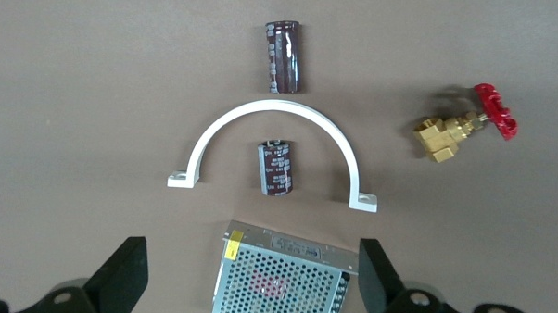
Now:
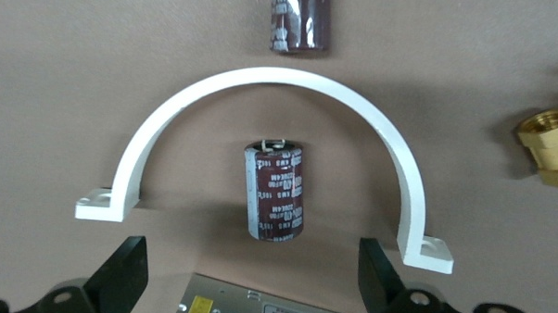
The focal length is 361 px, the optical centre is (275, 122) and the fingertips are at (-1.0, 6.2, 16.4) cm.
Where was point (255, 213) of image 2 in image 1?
[264, 180]
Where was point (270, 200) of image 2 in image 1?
[272, 172]
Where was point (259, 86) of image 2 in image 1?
[264, 111]
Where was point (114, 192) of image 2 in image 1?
[188, 171]
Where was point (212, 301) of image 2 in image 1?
[243, 232]
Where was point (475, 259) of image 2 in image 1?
[390, 203]
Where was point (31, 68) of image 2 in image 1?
[136, 104]
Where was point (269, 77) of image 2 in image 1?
[269, 106]
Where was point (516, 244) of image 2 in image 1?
[416, 194]
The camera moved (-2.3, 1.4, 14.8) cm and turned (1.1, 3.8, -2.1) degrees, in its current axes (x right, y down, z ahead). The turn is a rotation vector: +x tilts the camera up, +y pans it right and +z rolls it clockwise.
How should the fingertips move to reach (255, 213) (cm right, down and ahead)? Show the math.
Match in image 1: (264, 180)
Lens distortion: small
Without the rotation = (264, 180) rotated by (-1.1, -3.8, 2.1) degrees = (238, 187)
Parallax in y = 187 - 213 = -26 px
Pixels from centre = 187 - 122 = 65 px
Depth = (focal length * move down - pixels from centre * move ahead) / parallax = (361 * 1.4 - 65 * 14.8) / (-26) = (505.4 - 962) / (-26) = -456.6 / (-26) = 17.6 cm
Right of the camera = (x - centre x) * depth / focal length = (255 - 275) * 17.6 / 361 = -1.0 cm
Down from the camera = (y - centre y) * depth / focal length = (213 - 122) * 17.6 / 361 = 4.4 cm
Offset = (right, down, depth) - fingertips = (-1.0, 4.4, 17.6) - (-1.0, 6.2, 16.4) = (0.0, -1.8, 1.2) cm
Is that point where the fingertips would close? maybe
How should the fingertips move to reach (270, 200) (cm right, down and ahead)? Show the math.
Match in image 1: (272, 172)
Lens distortion: small
Without the rotation = (272, 172) rotated by (-1.1, -3.8, 2.1) degrees = (246, 179)
Parallax in x = 246 - 270 = -24 px
Pixels from centre = 246 - 275 = -29 px
Depth = (focal length * move right - pixels from centre * move ahead) / parallax = (361 * (-2.3) - (-29) * 14.8) / (-24) = (-830.3 - (-429.2)) / (-24) = -401.1 / (-24) = 16.7 cm
Right of the camera = (x - centre x) * depth / focal length = (270 - 275) * 16.7 / 361 = -0.2 cm
Down from the camera = (y - centre y) * depth / focal length = (200 - 122) * 16.7 / 361 = 3.6 cm
Offset = (right, down, depth) - fingertips = (-0.2, 3.6, 16.7) - (-1.0, 6.2, 16.4) = (0.8, -2.6, 0.3) cm
Is that point where the fingertips would close? no
